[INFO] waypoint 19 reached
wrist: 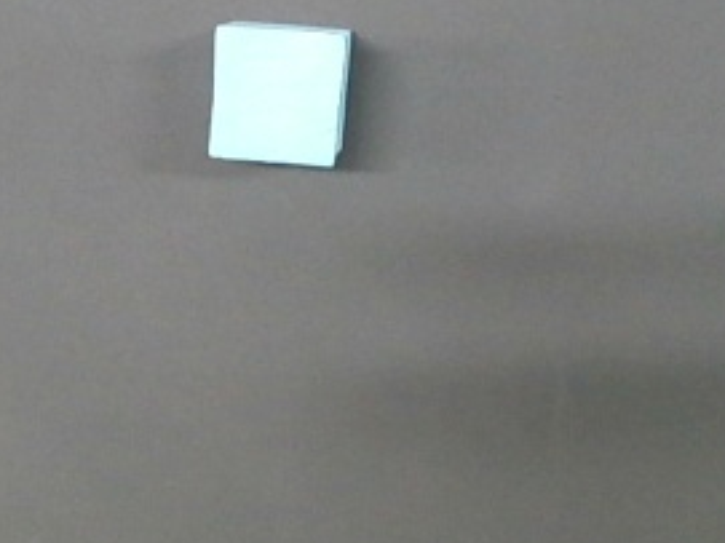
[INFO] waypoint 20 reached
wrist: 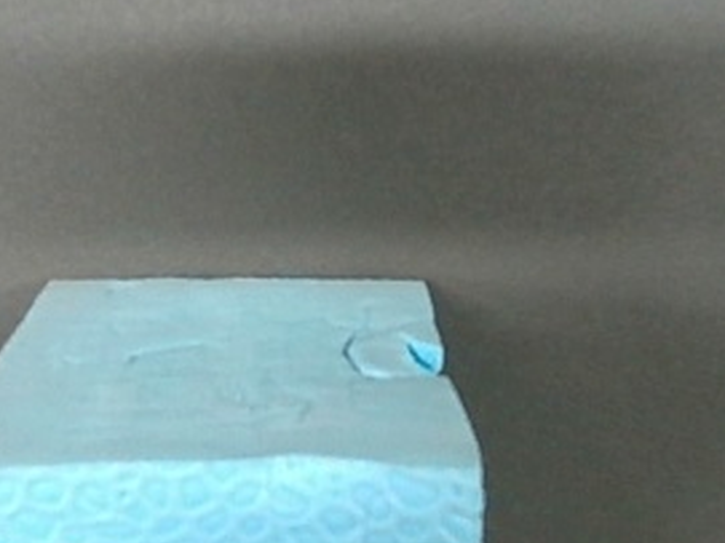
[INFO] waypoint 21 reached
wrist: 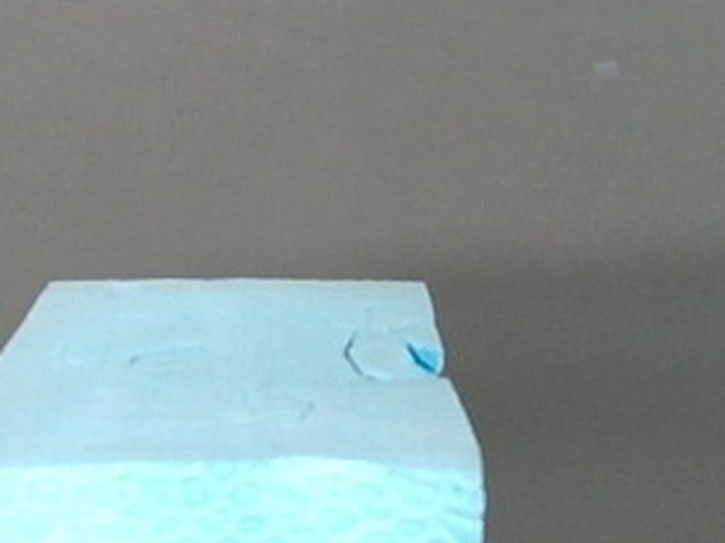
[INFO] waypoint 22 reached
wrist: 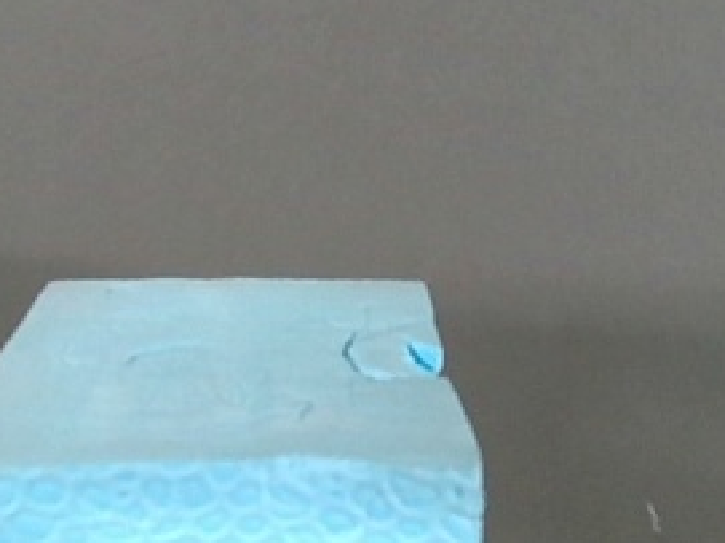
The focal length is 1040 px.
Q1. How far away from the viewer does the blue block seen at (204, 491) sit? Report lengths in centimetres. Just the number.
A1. 11

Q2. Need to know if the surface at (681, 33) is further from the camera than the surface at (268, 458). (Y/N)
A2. Y

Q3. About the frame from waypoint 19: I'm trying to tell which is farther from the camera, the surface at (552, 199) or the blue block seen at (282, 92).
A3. surface at (552, 199)

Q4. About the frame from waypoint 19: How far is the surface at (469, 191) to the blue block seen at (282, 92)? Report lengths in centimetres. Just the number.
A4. 12

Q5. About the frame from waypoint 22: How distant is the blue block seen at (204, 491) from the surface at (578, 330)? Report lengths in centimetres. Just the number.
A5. 23

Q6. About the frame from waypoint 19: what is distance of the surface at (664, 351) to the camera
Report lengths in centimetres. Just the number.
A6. 56

